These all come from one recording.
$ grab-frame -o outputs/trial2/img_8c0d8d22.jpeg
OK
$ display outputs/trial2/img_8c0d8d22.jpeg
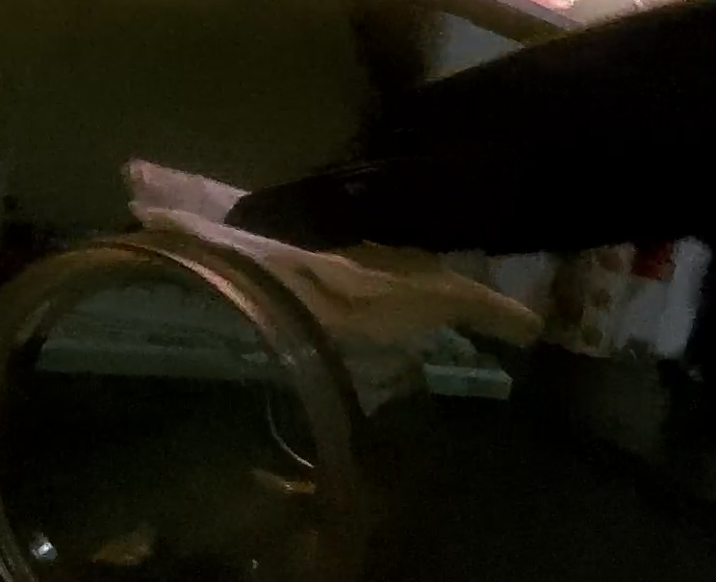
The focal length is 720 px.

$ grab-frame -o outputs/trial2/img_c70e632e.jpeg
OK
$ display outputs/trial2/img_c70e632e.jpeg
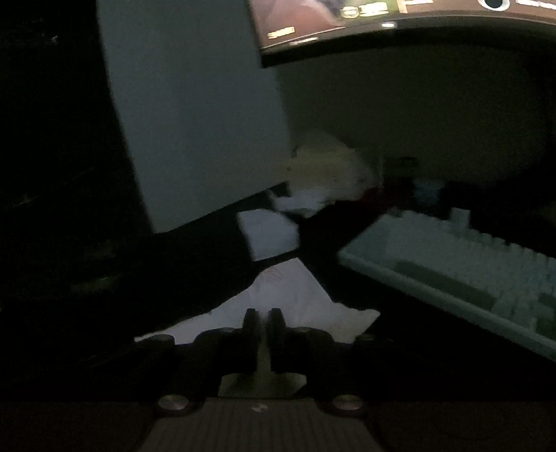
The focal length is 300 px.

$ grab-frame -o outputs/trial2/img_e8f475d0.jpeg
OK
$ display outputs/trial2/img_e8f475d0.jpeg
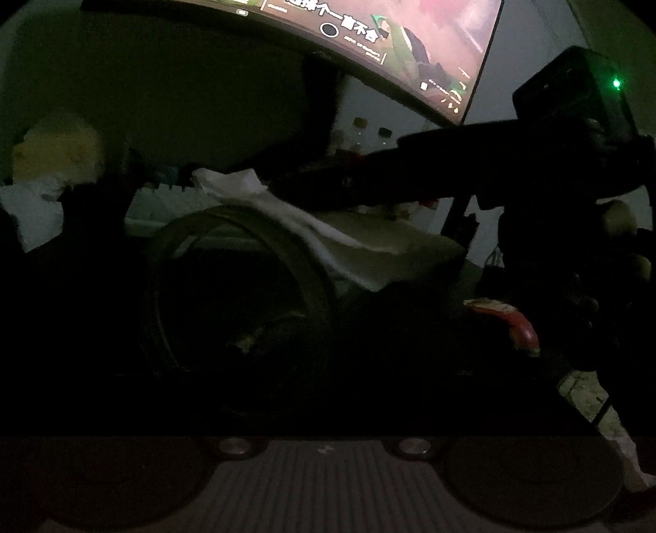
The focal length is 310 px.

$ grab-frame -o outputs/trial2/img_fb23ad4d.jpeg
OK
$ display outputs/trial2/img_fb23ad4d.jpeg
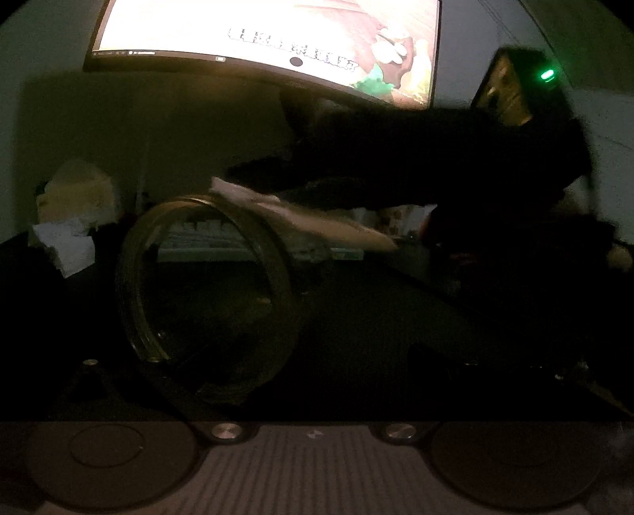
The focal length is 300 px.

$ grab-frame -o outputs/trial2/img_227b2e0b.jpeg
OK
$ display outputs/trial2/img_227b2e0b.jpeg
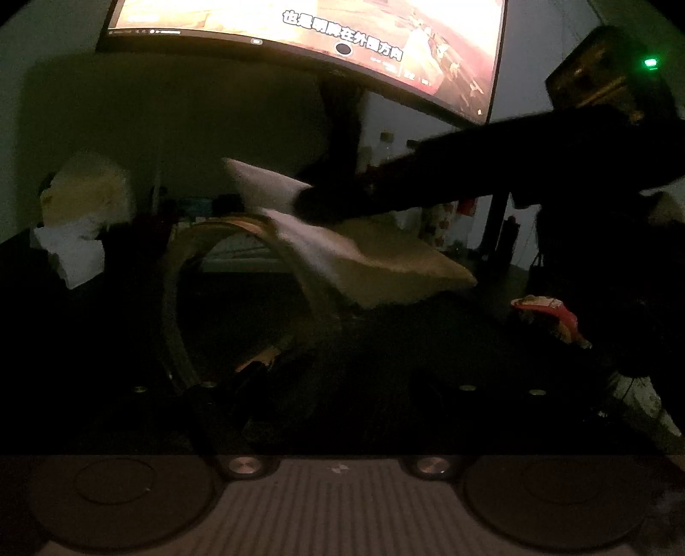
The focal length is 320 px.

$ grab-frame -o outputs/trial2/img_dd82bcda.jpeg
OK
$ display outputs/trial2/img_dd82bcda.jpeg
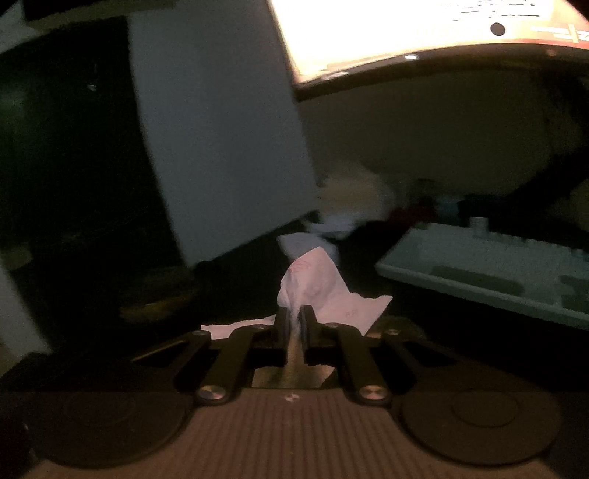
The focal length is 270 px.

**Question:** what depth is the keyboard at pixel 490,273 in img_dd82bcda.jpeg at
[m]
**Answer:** 0.270 metres

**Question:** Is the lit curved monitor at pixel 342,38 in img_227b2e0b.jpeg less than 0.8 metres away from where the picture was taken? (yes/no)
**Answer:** yes

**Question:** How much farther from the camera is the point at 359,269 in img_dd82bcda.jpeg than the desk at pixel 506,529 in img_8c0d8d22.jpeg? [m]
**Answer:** 0.114 metres

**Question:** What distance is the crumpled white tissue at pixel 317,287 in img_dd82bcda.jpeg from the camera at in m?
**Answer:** 0.151 metres

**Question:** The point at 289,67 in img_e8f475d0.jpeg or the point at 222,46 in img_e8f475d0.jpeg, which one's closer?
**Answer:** the point at 222,46 in img_e8f475d0.jpeg

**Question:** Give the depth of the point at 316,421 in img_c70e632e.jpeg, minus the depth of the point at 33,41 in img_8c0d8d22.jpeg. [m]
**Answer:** -0.549 metres

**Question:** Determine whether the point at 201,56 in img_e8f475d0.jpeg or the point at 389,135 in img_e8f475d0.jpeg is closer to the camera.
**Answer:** the point at 201,56 in img_e8f475d0.jpeg

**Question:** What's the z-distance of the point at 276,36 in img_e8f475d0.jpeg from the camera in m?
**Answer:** 0.265 metres

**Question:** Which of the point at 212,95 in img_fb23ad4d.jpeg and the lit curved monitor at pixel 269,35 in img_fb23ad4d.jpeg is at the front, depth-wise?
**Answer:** the lit curved monitor at pixel 269,35 in img_fb23ad4d.jpeg

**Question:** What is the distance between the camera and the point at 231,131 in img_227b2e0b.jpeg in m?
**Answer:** 0.531 metres

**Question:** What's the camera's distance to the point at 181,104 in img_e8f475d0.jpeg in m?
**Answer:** 0.452 metres

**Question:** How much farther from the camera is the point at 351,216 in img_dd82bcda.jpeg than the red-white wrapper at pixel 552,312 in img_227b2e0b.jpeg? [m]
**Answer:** 0.213 metres

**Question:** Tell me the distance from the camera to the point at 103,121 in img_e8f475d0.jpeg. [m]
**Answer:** 0.392 metres

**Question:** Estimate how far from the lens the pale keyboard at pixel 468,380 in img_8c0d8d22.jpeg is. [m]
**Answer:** 0.451 metres

